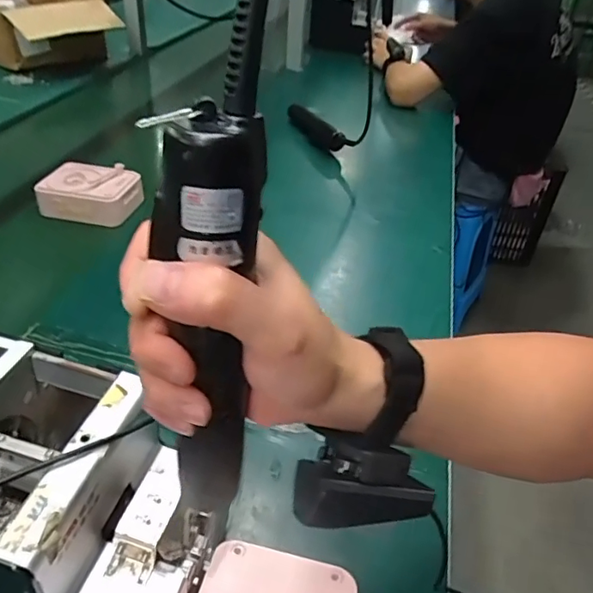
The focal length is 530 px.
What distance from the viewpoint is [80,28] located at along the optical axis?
47.72 inches

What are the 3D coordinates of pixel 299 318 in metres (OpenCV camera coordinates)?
(0.001, 0.009, 0.215)

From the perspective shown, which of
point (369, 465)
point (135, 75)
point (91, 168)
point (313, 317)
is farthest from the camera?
point (135, 75)

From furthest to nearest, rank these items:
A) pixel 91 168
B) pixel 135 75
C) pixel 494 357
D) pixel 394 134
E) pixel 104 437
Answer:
1. pixel 135 75
2. pixel 394 134
3. pixel 91 168
4. pixel 494 357
5. pixel 104 437

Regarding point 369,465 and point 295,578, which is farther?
point 295,578

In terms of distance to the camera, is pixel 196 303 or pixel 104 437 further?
pixel 104 437

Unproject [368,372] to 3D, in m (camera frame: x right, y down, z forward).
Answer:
(0.035, 0.037, 0.257)

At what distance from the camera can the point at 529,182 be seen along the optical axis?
1447 millimetres

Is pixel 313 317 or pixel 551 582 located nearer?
pixel 313 317

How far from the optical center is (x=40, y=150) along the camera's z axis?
1.187 m

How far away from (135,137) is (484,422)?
124.0 centimetres

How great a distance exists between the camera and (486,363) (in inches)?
12.74

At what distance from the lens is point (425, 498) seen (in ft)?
0.910

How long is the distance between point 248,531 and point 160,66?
135.9 centimetres

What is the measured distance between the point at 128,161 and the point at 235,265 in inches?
49.45

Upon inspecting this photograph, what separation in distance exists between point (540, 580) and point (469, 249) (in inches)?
33.81

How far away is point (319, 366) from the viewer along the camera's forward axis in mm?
226

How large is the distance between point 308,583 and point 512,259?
1984 mm

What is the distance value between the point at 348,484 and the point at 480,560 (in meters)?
1.142

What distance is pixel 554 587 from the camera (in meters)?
1.175

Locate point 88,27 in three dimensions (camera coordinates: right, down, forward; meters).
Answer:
(-0.466, -0.602, 1.193)

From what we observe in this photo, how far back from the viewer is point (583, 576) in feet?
3.856

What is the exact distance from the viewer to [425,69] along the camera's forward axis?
3.887 ft
